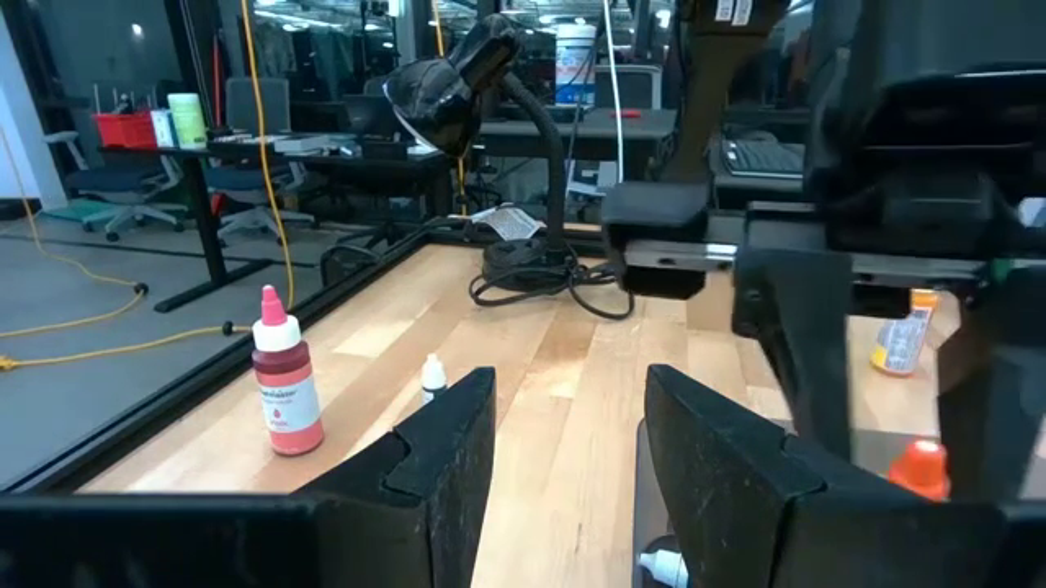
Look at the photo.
If depth is the z coordinate along the optical axis, pointing away from the lens, is the depth of the small bottle @ (281, 365) higher than that of the black lamp? no
If this photo were flipped top-to-bottom, on which side of centre would the small bottle @ (281, 365) be: right or left? left
